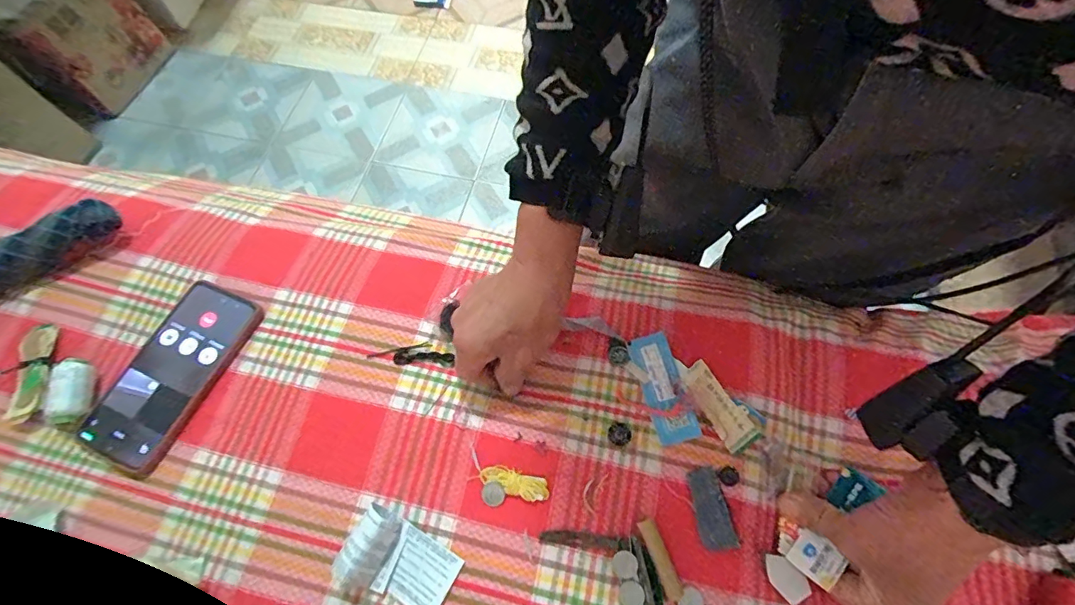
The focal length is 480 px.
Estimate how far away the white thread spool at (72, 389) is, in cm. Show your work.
Opposite edges: (78, 358), (61, 429)
Real size across the line of sight ≈ 6.2 cm
Size in the image = sqrt((78 - 61)^2 + (429 - 358)^2) = 73 px
Distance = focal length * real size / size in the image = 480 * 6.2 / 73 = 40.8 cm
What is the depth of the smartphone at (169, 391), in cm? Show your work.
Opposite edges: (229, 292), (108, 461)
Real size across the line of sight ≈ 18.5 cm
Size in the image = sqrt((229 - 108)^2 + (461 - 292)^2) = 208 px
Distance = focal length * real size / size in the image = 480 * 18.5 / 208 = 42.7 cm
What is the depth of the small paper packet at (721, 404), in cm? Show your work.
Opposite edges: (691, 366), (750, 444)
Real size across the line of sight ≈ 8.0 cm
Size in the image = sqrt((750 - 691)^2 + (444 - 366)^2) = 98 px
Distance = focal length * real size / size in the image = 480 * 8.0 / 98 = 39.2 cm
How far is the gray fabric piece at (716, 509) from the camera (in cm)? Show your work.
Opposite edges: (697, 468), (723, 551)
Real size across the line of sight ≈ 6.7 cm
Size in the image = sqrt((723 - 697)^2 + (551 - 468)^2) = 87 px
Distance = focal length * real size / size in the image = 480 * 6.7 / 87 = 37.0 cm
